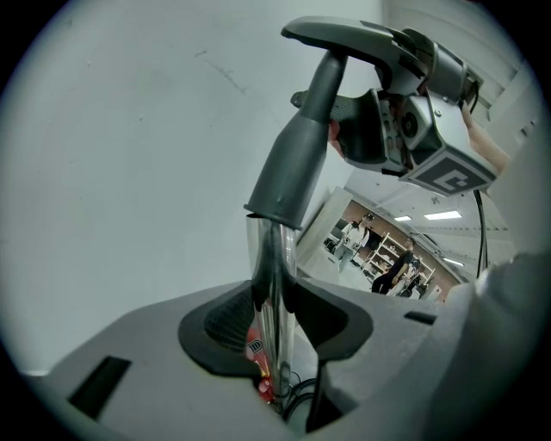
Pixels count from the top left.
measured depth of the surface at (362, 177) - 3436 mm
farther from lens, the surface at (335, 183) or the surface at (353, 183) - the surface at (353, 183)
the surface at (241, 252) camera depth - 419 mm
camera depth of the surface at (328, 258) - 1356 mm
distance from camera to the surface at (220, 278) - 400 mm
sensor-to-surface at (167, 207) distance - 162 mm
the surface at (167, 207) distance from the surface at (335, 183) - 1111 mm
